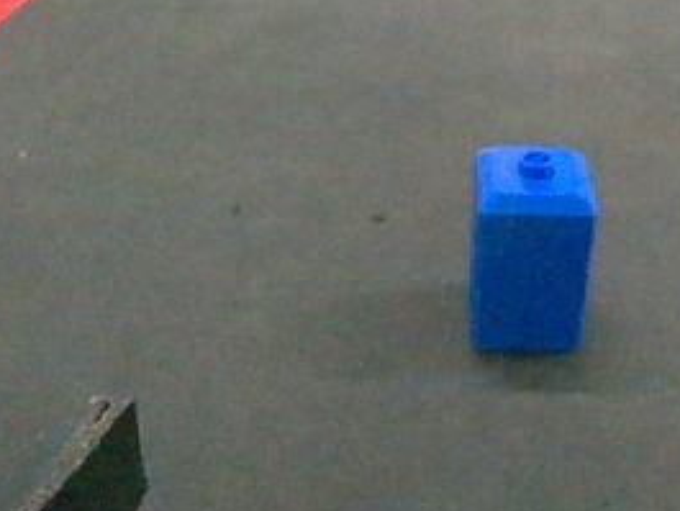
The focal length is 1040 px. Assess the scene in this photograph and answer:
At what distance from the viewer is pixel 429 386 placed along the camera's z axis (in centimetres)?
40.4

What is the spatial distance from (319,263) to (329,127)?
0.132 metres

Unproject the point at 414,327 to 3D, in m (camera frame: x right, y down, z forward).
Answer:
(0.032, 0.030, 0.433)

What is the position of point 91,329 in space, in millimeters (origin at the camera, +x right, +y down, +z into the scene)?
(-102, 30, 445)

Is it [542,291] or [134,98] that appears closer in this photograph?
[542,291]

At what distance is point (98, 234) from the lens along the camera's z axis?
0.502 metres

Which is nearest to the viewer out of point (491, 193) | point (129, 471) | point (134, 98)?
point (129, 471)

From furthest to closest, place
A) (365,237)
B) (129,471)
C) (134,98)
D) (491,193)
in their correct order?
(134,98) > (365,237) > (491,193) > (129,471)

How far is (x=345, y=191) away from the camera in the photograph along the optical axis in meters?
0.523

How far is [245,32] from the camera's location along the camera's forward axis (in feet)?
2.281

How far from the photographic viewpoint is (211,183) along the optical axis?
535mm

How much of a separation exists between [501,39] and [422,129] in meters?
0.139

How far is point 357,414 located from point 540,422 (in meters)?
0.069

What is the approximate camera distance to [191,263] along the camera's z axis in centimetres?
47.8

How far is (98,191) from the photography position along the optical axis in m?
0.532

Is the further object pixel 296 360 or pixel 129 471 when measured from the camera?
pixel 296 360

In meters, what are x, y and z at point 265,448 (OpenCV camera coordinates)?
(-0.026, 0.070, 0.384)

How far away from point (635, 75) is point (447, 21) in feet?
0.472

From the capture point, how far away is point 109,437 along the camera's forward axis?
0.328 ft

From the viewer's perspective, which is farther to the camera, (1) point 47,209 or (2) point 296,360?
(1) point 47,209

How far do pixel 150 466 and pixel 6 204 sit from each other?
20.0 centimetres

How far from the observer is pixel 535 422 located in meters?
0.386

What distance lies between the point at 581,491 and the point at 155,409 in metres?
0.162
